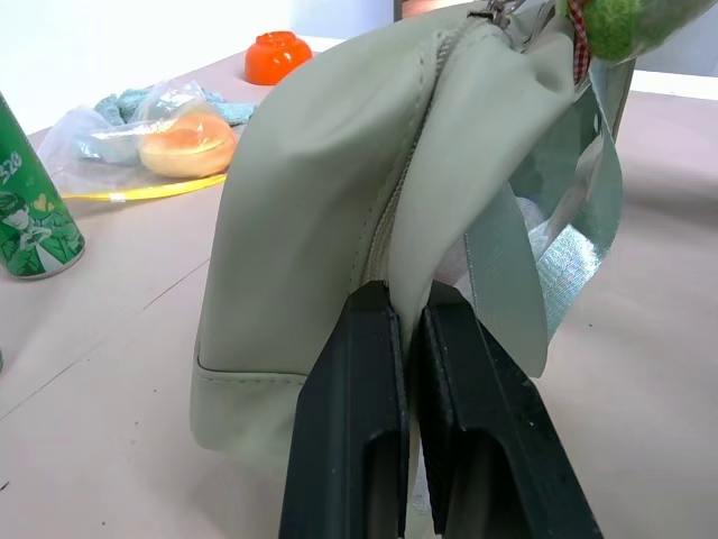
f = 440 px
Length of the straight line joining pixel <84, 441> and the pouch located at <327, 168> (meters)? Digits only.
0.206
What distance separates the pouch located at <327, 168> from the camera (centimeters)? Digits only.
9.2
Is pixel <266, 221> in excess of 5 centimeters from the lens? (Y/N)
Y.
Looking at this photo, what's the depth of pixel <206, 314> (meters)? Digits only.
0.113
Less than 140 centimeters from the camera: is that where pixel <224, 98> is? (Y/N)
Y.
